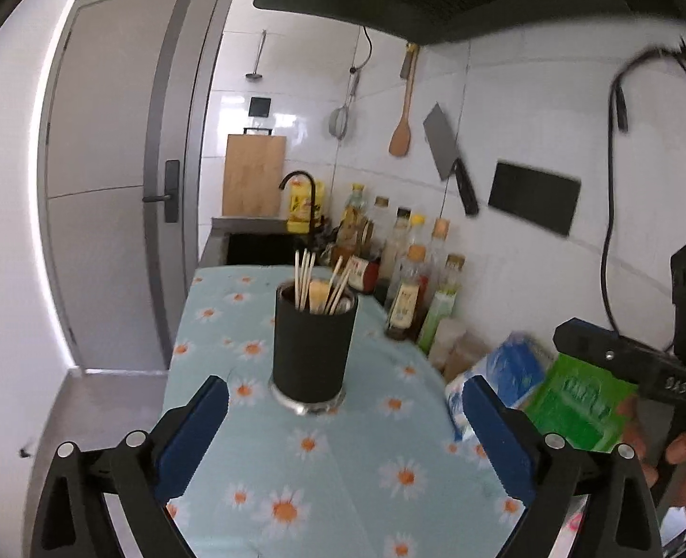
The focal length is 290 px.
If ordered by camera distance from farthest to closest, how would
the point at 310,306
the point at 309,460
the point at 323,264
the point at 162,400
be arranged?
the point at 162,400
the point at 323,264
the point at 310,306
the point at 309,460

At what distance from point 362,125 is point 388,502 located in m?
1.097

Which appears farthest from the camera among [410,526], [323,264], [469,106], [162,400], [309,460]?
[162,400]

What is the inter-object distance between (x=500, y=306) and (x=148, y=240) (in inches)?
53.98

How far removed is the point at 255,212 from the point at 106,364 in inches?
50.17

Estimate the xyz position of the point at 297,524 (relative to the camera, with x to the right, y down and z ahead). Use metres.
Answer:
(-0.050, 0.255, 0.224)

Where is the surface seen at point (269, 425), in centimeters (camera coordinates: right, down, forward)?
(-10.1, 19.6, 35.0)

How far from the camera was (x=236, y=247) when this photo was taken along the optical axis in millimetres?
1183

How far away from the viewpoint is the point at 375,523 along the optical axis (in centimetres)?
23.5

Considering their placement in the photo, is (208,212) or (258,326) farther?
(208,212)

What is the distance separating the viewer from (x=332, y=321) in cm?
33.9

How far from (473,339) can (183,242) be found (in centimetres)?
123.5

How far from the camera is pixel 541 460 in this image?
0.186 feet

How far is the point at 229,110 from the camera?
1.014 metres

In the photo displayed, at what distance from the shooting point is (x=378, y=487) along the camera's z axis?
0.923 feet

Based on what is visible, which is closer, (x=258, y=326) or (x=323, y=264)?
(x=258, y=326)

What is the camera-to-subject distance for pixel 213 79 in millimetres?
930

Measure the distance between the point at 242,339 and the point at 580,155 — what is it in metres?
0.644

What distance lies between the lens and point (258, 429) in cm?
34.0

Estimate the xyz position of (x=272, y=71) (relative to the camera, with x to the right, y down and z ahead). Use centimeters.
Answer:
(-30.1, -88.5, 99.4)

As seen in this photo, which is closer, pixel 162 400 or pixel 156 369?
pixel 162 400

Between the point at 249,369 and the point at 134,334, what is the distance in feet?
4.192

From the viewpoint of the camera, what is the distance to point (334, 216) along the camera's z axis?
126.5 cm
